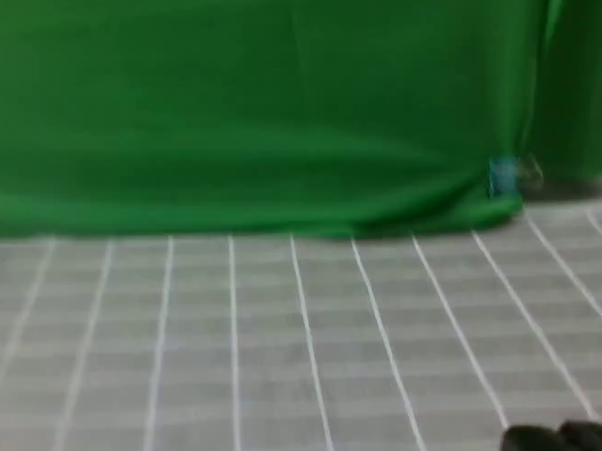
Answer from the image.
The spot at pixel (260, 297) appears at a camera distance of 57.4 cm.
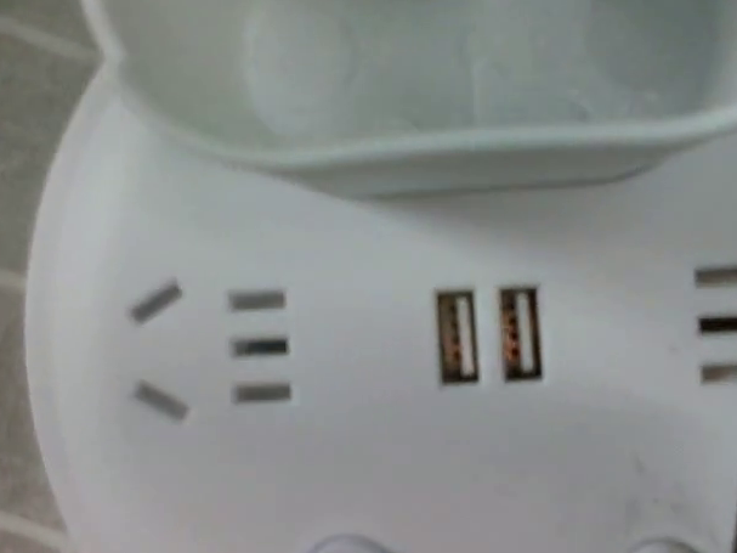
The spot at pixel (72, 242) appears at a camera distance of 15.5 cm.
